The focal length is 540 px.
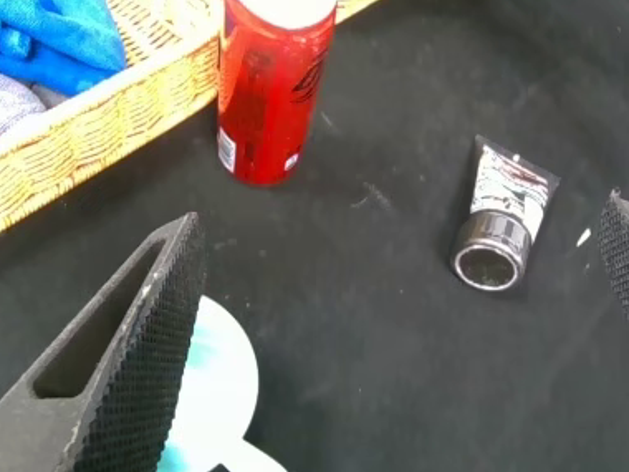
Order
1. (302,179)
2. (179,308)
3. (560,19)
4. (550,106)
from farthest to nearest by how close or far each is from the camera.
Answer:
(560,19) > (550,106) > (302,179) > (179,308)

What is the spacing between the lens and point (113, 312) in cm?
9.2

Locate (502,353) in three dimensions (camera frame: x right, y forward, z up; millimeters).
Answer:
(125, 344, -78)

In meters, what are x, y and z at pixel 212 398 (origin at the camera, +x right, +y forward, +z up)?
(-0.040, 0.215, -0.064)

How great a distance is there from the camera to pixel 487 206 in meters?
0.35

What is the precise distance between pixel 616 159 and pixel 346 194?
251mm

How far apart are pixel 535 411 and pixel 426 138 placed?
214 mm

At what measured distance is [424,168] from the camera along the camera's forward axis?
1.316 ft

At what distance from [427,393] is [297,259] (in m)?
0.12

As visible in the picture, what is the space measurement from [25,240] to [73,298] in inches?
1.82

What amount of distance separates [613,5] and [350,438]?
0.52m

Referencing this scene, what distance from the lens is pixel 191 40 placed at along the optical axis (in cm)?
32.8

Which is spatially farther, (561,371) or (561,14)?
(561,14)

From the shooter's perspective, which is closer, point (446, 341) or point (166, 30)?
point (446, 341)

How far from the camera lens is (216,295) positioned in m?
0.33

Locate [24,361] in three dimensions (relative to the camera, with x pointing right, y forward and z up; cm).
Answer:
(-15.2, 29.2, -6.6)

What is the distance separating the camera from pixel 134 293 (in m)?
0.10

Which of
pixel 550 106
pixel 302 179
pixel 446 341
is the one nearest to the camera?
pixel 446 341

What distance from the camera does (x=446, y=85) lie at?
0.44 m

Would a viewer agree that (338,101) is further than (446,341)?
Yes

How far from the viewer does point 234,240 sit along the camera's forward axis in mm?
346

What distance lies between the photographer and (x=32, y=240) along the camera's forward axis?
32.3 centimetres

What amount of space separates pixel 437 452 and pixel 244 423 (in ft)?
0.49
